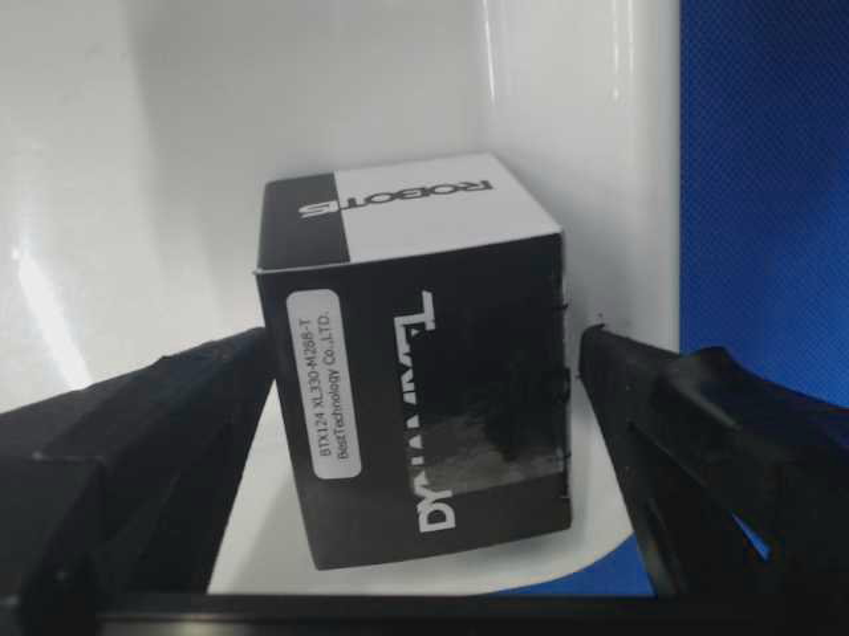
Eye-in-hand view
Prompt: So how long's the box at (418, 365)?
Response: 7.6 cm

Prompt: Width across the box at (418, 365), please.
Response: 4.5 cm

